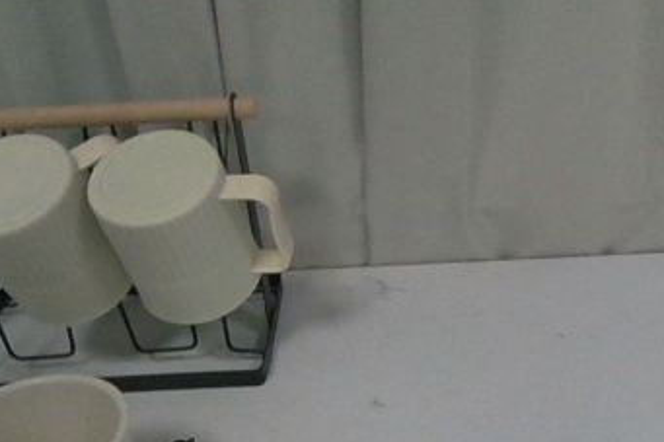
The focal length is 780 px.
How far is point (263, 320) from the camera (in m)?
0.589
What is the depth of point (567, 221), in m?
0.641
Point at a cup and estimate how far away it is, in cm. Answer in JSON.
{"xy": [168, 203], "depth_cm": 42.6}
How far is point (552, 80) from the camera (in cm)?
55.6
